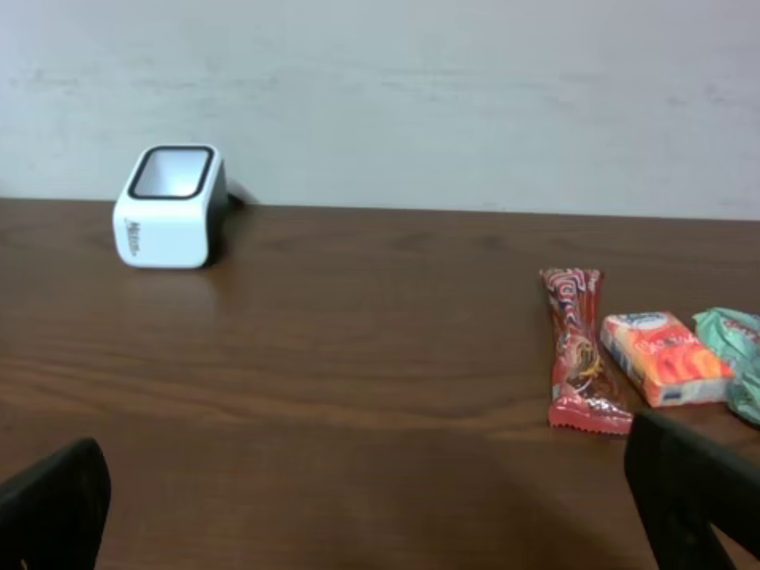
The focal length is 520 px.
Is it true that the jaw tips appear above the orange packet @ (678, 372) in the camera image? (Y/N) N.
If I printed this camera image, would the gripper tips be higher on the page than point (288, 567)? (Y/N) Y.
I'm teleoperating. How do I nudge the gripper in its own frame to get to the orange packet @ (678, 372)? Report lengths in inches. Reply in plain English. In the tool frame, the offset from the fingertips to the orange packet @ (678, 372) is 8.2 in right, 4.6 in down and 8.0 in forward.
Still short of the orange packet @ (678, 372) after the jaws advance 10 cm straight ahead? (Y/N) Y.
